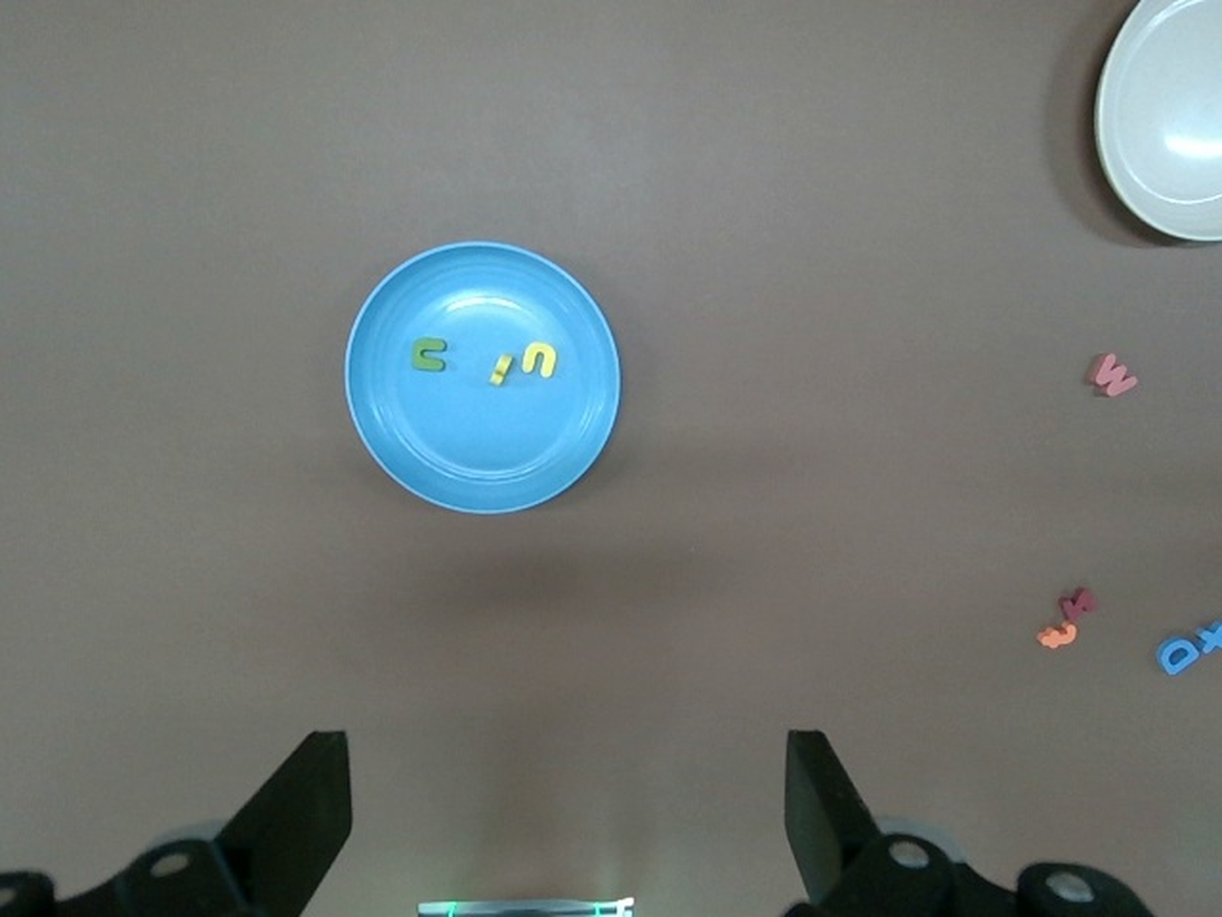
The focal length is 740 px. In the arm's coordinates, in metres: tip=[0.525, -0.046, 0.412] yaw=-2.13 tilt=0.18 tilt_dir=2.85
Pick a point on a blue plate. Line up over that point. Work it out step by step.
Blue plate: at (482, 371)
Going straight down, the gripper lands at: (575, 408)
Error right in the picture ≈ -0.069 m
Error up in the picture ≈ 0.029 m
Picture right, in the arm's axes = (cos(yaw), sin(yaw)) = (cos(-2.13), sin(-2.13)) = (-0.531, -0.848)
Picture up, in the arm's axes = (-sin(yaw), cos(yaw)) = (0.848, -0.531)
Move = error right × picture right + error up × picture up = -0.069 × (-0.531, -0.848) + 0.029 × (0.848, -0.531) = (0.061, 0.043) m
Goal = tip + move = (0.525, -0.046) + (0.061, 0.043) = (0.586, -0.003) m
Distance to move = √(0.061² + 0.043²) = 0.075 m
Already lined up (within 0.02 m)? 0.075 ≥ 0.02, so no
